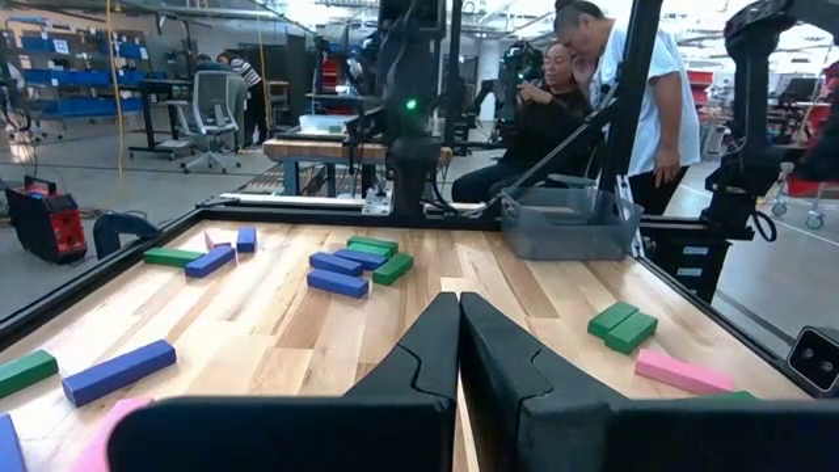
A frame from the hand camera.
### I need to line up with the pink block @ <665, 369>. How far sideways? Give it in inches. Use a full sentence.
The side-to-side move that centers the gripper on the pink block @ <665, 369> is 8.3 inches to the right.

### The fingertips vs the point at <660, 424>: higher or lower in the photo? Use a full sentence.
The fingertips are higher in the photo.

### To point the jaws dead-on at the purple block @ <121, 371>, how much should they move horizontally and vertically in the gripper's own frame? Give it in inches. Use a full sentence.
The sideways and vertical offset from the gripper's axis to the purple block @ <121, 371> is 10.1 inches to the left and 6.4 inches down.

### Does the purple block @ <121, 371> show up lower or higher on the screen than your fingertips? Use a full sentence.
In the image, the purple block @ <121, 371> appears lower than the fingertips.

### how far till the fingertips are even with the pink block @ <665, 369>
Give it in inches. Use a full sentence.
In the gripper's forward direction, the gap from the tips to the pink block @ <665, 369> measures 8.8 inches.

